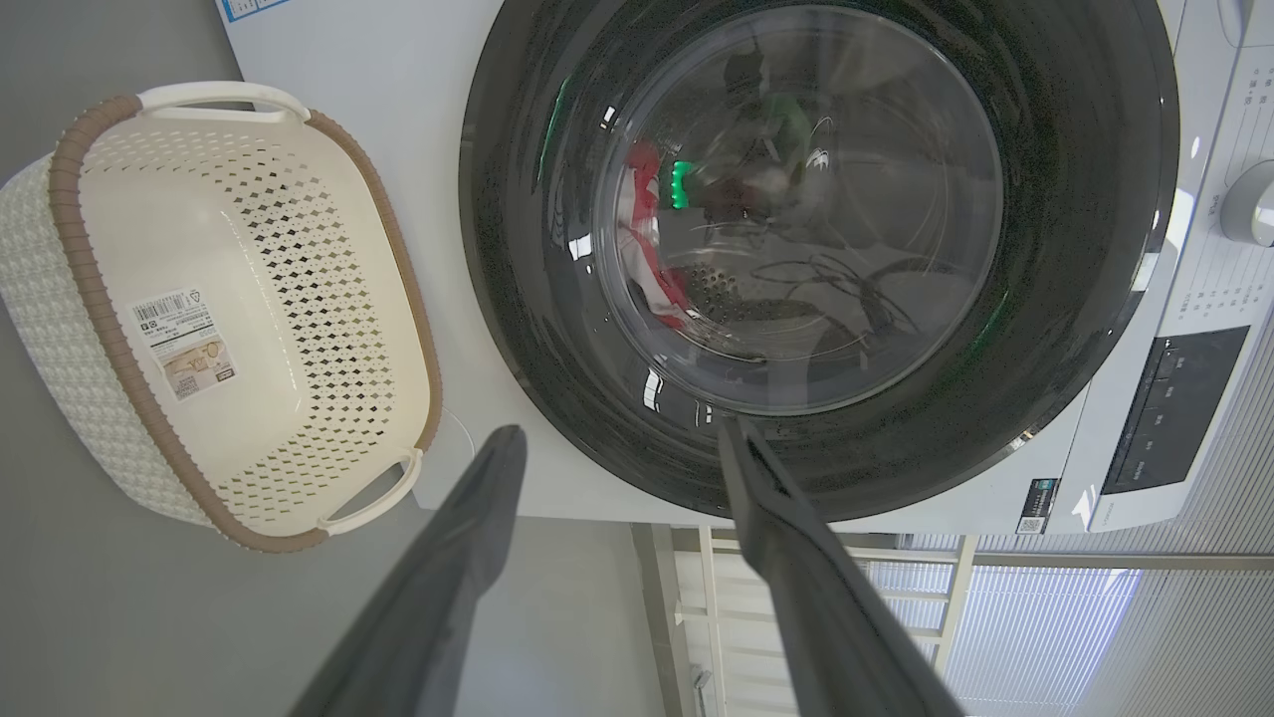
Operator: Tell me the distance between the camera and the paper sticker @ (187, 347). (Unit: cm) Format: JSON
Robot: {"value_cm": 35.5}
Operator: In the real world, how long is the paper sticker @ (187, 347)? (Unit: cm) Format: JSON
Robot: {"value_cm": 7.3}
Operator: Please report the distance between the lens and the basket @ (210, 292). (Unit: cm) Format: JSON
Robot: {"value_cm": 37.2}
